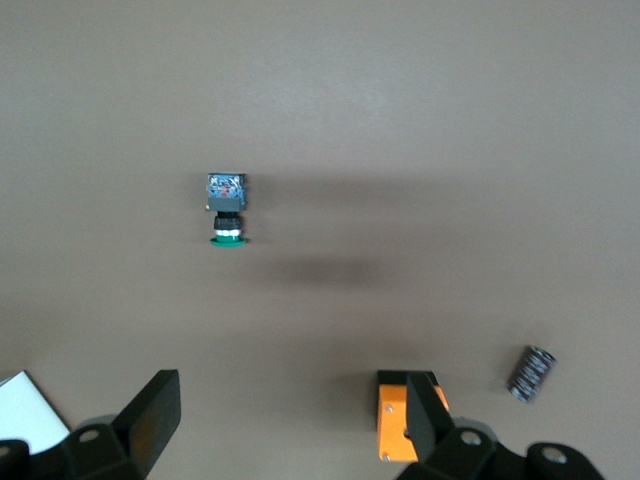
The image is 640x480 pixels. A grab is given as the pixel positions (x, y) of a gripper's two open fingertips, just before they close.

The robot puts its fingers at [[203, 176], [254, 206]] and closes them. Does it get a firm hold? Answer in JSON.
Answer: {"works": true}

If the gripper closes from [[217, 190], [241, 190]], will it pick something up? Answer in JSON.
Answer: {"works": false, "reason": "too_narrow"}

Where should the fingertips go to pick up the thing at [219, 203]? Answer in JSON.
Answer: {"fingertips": [[204, 190], [255, 190]]}

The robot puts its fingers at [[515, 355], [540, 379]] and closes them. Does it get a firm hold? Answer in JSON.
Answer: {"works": true}

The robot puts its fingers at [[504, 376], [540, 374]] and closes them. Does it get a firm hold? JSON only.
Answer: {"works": true}

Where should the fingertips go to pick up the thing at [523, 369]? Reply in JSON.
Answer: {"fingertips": [[513, 399], [544, 341]]}

